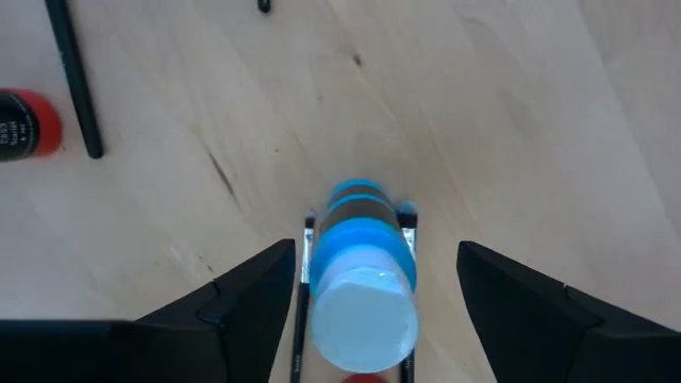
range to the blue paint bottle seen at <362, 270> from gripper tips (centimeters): 2.6
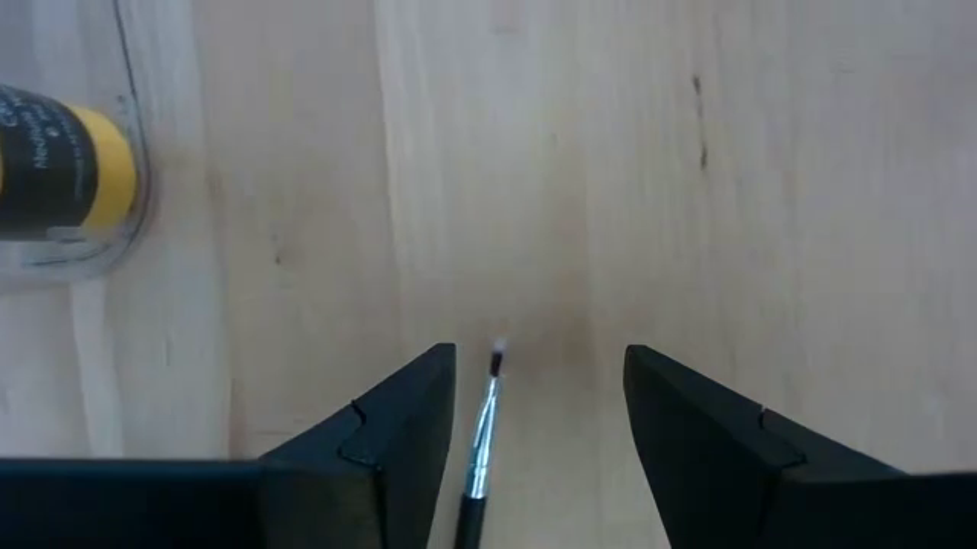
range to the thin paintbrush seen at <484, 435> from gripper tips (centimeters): 2.7
